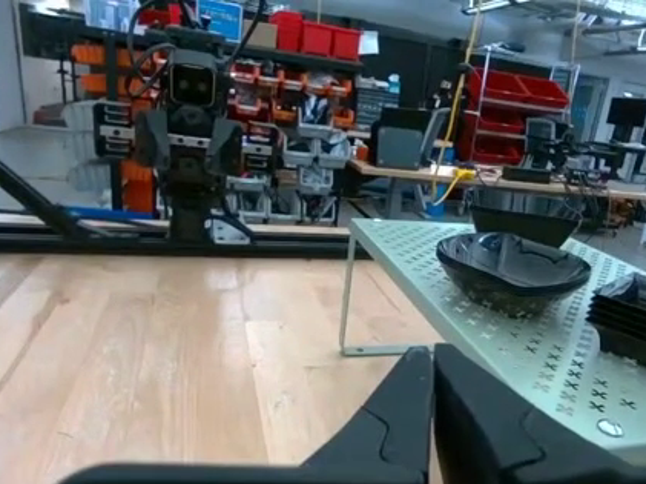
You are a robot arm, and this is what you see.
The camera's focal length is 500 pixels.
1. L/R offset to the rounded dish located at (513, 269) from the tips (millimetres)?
Probably 66 millimetres to the right.
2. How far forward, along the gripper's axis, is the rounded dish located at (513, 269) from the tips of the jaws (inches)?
About 6.8 inches along the axis.
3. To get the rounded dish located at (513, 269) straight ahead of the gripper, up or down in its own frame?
You'd move down.
